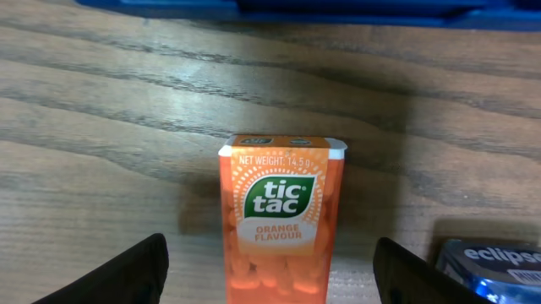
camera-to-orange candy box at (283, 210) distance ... 87 mm
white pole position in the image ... not in view
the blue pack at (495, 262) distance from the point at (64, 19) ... 164 mm
